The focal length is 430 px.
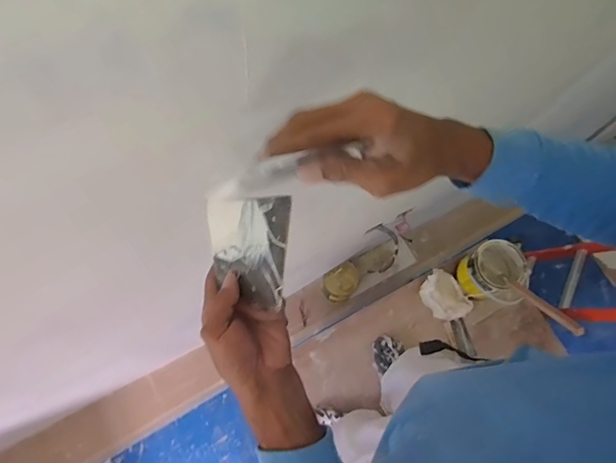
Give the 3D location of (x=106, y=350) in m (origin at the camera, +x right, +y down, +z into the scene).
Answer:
(-0.939, 0.555, 2.012)

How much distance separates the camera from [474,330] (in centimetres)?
166.5

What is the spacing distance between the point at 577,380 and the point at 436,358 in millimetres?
506

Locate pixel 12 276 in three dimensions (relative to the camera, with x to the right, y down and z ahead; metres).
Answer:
(-1.209, 0.183, 1.763)

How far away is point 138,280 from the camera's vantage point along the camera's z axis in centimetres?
209.9

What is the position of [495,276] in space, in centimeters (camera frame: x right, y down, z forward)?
(65.7, 15.7, 151.0)

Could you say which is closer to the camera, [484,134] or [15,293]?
[484,134]

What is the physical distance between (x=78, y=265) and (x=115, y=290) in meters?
0.20

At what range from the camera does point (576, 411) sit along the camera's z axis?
0.28 meters

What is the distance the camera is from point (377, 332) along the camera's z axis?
5.246 feet

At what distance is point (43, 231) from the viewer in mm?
1871

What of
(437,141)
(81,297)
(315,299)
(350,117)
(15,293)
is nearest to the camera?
(350,117)

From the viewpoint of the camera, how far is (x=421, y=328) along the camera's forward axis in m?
1.60

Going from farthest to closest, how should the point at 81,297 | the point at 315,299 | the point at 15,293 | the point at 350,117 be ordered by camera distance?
the point at 315,299
the point at 81,297
the point at 15,293
the point at 350,117

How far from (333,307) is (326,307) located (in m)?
0.04

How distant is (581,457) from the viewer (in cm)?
25.4

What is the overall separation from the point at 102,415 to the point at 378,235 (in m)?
1.62

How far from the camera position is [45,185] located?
1889mm

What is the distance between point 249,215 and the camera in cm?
40.0

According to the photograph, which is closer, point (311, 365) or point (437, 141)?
point (437, 141)

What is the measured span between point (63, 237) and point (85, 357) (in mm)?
546

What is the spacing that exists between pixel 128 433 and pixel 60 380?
0.53 m

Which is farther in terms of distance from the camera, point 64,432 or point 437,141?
point 64,432
